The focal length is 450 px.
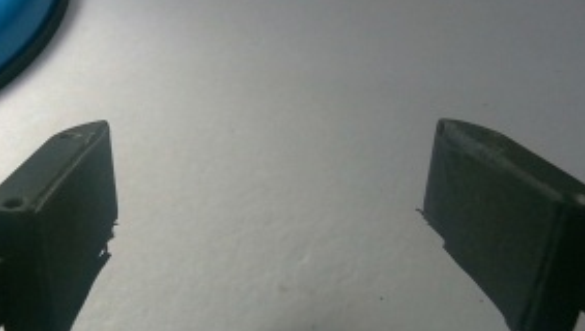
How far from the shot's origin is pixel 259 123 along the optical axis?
0.530 ft

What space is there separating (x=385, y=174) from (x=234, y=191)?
5.1 cm

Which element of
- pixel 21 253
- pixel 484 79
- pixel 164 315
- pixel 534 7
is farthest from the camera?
pixel 534 7

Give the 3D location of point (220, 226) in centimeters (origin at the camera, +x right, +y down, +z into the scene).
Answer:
(-2.3, 1.9, 14.1)

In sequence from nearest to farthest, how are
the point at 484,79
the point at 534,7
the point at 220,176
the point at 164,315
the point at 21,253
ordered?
the point at 21,253
the point at 164,315
the point at 220,176
the point at 484,79
the point at 534,7

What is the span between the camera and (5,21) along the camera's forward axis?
6.06 inches

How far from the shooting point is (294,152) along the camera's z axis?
0.157 m

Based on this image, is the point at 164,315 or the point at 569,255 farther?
the point at 164,315

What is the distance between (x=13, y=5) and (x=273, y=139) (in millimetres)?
111

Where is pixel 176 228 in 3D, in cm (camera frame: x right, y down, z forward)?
(-3.7, 2.0, 13.9)

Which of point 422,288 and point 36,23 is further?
point 36,23

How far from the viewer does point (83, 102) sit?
0.160 m

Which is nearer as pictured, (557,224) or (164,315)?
(557,224)

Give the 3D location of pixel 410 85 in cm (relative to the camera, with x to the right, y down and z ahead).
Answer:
(4.4, -3.0, 17.5)

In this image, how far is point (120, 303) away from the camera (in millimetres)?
126

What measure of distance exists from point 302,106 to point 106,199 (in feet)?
0.311

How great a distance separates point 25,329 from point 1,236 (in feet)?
0.050

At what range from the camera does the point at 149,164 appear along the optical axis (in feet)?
0.491

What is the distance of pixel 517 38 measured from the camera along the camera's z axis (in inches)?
7.57

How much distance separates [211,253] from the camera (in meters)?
0.136

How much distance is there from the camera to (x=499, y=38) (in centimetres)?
19.2

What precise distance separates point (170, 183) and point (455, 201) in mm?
91

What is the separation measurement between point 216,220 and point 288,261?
0.026 meters
